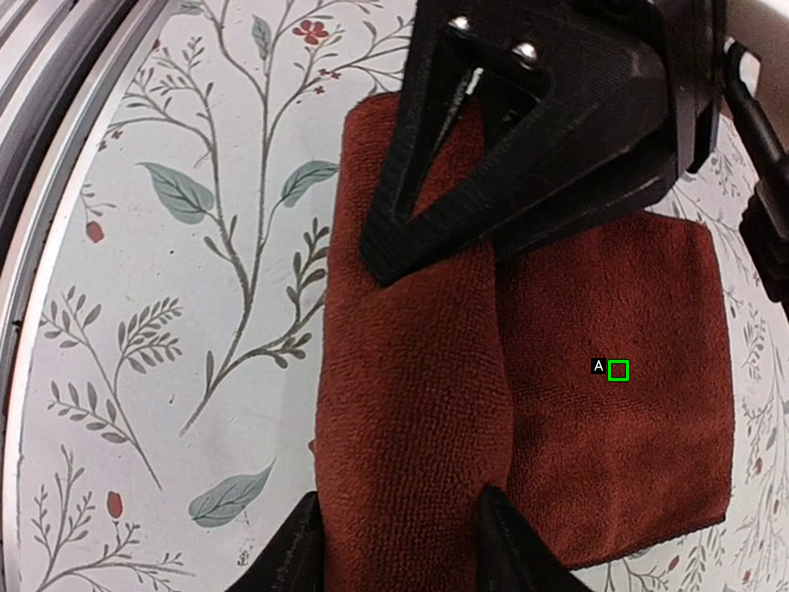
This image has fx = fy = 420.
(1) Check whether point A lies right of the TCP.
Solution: yes
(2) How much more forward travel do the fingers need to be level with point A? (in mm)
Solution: 55 millimeters
